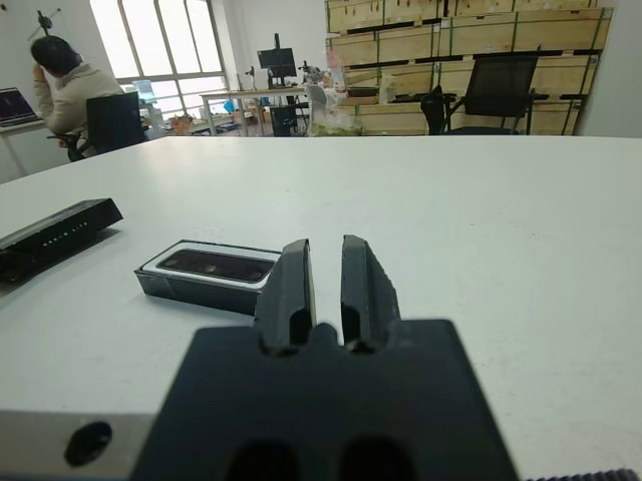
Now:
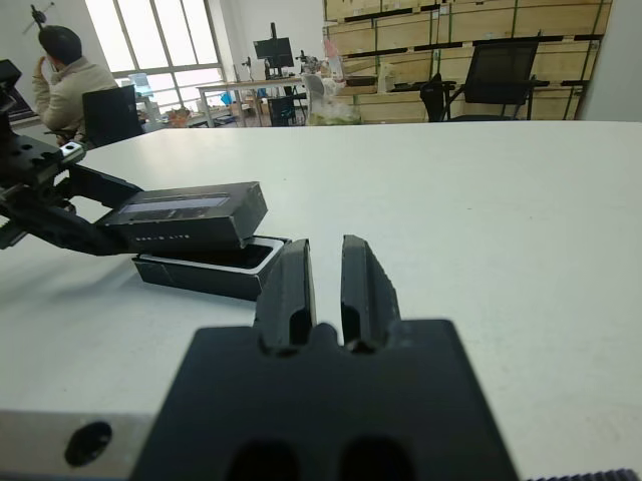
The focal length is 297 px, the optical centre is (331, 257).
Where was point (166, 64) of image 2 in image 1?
[170, 72]
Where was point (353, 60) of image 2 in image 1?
[355, 71]
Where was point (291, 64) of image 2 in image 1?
[294, 74]
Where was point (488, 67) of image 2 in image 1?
[487, 80]
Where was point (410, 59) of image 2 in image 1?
[411, 71]
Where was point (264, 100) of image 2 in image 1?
[266, 109]
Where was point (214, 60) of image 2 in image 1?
[217, 69]
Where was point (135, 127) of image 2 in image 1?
[138, 133]
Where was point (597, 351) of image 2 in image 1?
[599, 373]
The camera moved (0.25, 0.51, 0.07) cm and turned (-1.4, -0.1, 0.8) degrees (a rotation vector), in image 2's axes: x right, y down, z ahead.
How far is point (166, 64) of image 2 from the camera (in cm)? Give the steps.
In image 1: (170, 72)
Lens distortion: small
Without the rotation = (170, 72) rotated by (1.4, 0.1, -0.8) degrees = (166, 64)
Shift in x = 166 − 166 = 0 px, too small to triangulate
Depth ≈ 367.0 cm
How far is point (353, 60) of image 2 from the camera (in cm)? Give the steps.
In image 1: (355, 71)
Lens distortion: small
Without the rotation = (355, 71) rotated by (1.4, 0.1, -0.8) degrees = (353, 60)
Shift in x = 353 − 353 = 0 px, too small to triangulate
Depth ≈ 256.1 cm
